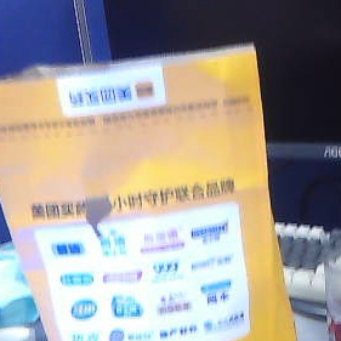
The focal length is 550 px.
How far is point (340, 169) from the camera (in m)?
0.743
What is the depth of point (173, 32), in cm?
65.1
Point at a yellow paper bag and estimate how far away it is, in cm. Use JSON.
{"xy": [157, 265], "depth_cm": 31.0}
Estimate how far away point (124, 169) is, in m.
0.291
